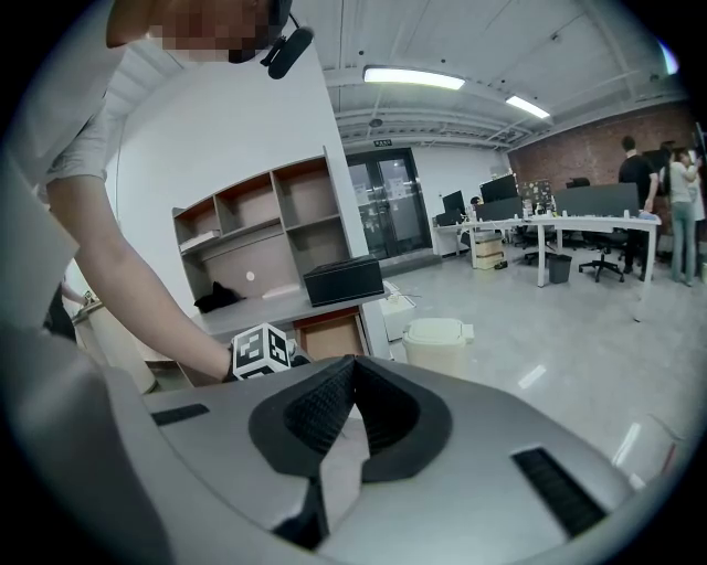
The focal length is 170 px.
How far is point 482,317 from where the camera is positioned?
1322mm

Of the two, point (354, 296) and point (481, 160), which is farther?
point (481, 160)

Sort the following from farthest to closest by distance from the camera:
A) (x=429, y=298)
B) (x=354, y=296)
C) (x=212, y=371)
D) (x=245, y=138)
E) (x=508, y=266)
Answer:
1. (x=508, y=266)
2. (x=429, y=298)
3. (x=245, y=138)
4. (x=354, y=296)
5. (x=212, y=371)

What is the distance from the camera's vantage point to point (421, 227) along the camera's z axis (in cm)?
366.4

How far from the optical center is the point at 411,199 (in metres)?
3.52

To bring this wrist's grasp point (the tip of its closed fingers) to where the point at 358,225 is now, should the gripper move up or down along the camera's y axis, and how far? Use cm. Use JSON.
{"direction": "up", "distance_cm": 31.2}

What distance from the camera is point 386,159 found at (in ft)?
10.78

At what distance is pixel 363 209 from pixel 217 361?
12.138ft

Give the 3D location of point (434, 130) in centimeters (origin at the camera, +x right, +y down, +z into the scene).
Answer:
(172.2, -322.8, 280.5)

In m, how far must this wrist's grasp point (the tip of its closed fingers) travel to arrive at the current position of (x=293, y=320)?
0.38

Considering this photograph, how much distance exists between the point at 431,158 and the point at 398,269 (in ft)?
9.22

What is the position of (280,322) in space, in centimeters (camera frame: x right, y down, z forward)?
(-21.9, 13.4, 43.9)

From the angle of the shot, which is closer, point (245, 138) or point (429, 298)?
point (245, 138)

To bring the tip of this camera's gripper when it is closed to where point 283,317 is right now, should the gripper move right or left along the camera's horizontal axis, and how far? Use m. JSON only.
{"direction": "left", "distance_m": 0.207}

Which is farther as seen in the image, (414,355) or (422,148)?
(422,148)

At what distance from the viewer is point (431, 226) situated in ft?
11.77

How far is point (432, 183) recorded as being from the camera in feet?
11.19

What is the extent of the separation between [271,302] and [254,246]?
375mm

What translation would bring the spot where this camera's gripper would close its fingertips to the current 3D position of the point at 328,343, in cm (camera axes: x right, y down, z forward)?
(-8.2, 16.0, 38.7)

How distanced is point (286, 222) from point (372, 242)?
120.23 inches

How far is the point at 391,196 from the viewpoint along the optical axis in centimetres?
348.3

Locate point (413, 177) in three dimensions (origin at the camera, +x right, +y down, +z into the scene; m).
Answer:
(1.299, -2.271, 3.404)

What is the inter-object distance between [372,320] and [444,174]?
13.486 ft

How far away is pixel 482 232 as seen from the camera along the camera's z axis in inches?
89.36

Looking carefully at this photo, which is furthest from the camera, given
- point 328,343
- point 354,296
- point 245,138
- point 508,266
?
point 508,266

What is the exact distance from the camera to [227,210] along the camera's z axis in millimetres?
704

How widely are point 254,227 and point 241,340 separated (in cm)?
68.4
